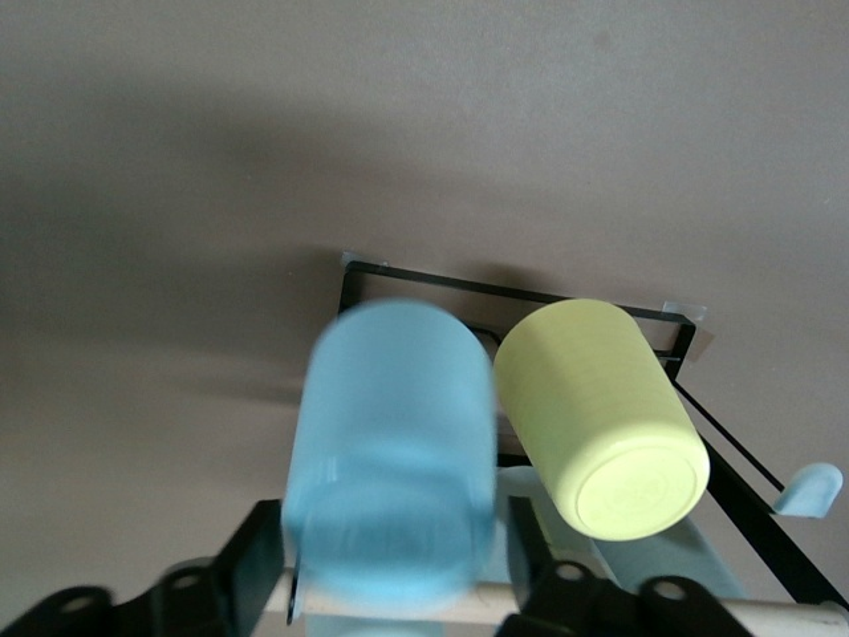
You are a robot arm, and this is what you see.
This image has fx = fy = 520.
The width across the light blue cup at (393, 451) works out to 5.9 centimeters.
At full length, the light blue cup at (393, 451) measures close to 10.0 centimeters.
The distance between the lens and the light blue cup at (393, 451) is 13.3 centimeters.
